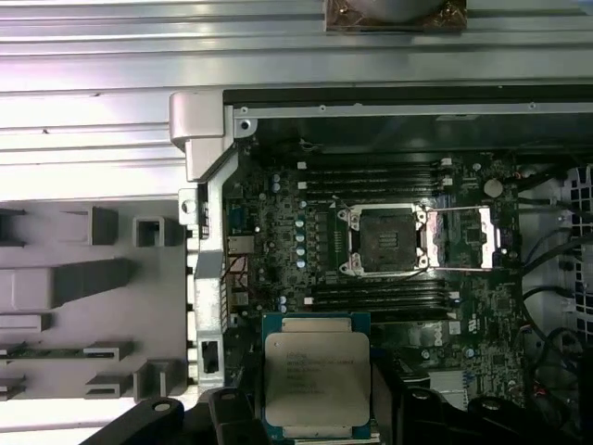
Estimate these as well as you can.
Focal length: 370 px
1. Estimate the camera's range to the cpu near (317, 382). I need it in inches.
5.9 in
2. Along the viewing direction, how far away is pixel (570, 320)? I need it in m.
0.400 m
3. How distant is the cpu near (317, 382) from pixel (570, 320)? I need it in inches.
15.3 in
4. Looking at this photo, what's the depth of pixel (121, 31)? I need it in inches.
15.9 in
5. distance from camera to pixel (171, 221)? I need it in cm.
39.2 cm
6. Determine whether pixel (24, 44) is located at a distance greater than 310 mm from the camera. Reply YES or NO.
YES
